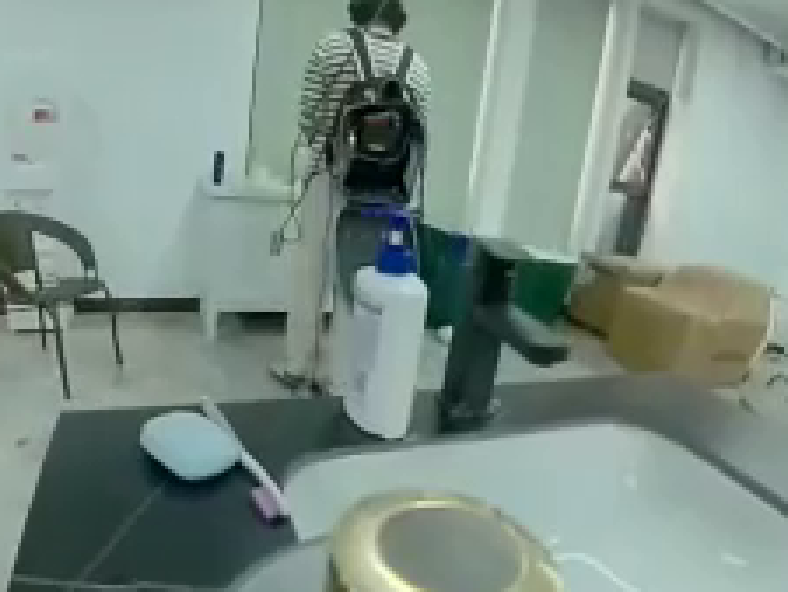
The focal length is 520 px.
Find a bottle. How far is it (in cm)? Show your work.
Pixel: (383, 299)
Edge pixels: (373, 432), (398, 234)
Size in pixels = √((398 - 373)² + (432 - 234)²) = 200 px
Actual size ≈ 17.6 cm
Depth = focal length × actual size / size in pixels = 520 × 17.6 / 200 = 45.8 cm
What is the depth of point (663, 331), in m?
2.724
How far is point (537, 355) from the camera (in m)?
0.407
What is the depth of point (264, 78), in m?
2.717
